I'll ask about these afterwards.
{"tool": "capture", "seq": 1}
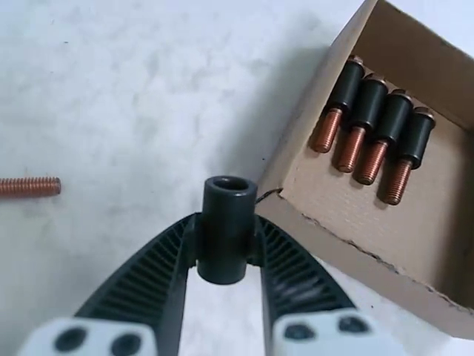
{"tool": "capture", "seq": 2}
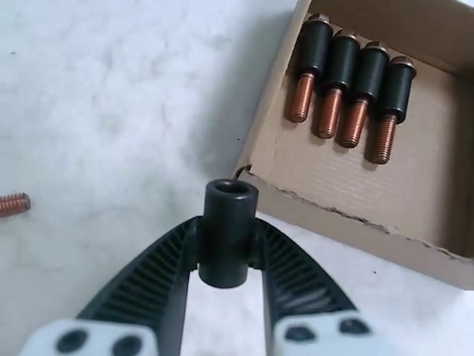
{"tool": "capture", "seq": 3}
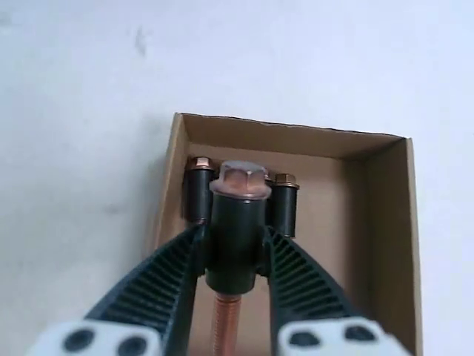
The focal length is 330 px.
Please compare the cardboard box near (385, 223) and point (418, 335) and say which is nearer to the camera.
Point (418, 335).
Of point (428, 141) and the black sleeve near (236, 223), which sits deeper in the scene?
Point (428, 141).
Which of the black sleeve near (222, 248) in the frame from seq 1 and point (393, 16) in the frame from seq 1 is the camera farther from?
Point (393, 16) in the frame from seq 1.
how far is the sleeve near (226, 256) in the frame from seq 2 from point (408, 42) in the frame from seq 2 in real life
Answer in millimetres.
Around 199 mm.
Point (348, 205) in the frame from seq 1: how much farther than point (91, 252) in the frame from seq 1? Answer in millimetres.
Around 43 mm.
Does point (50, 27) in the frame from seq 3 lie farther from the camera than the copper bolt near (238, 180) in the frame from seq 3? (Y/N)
Y.
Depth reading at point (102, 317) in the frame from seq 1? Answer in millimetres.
Around 80 mm.
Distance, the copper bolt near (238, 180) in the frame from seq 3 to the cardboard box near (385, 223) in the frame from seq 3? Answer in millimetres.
Around 141 mm.
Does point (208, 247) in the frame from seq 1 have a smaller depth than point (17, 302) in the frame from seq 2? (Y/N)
Y.
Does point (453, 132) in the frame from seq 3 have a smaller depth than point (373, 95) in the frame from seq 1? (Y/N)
N.
